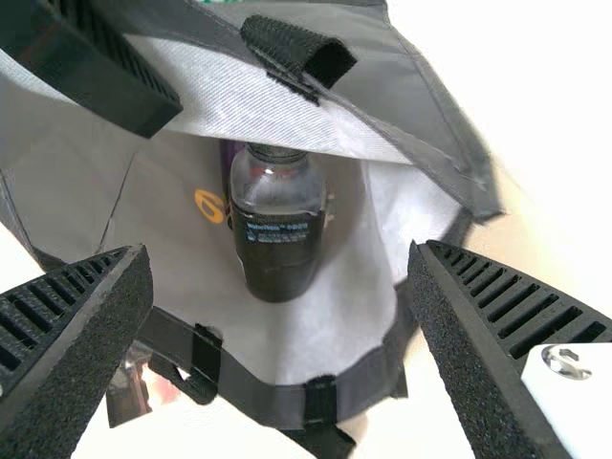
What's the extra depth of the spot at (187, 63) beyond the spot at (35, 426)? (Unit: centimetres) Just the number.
10.4
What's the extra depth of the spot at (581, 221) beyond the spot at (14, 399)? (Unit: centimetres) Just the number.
27.5
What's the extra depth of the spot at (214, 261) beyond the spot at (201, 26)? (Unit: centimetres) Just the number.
16.4
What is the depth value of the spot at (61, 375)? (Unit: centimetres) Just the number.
6.8
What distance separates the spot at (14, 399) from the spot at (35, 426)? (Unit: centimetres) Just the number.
0.6
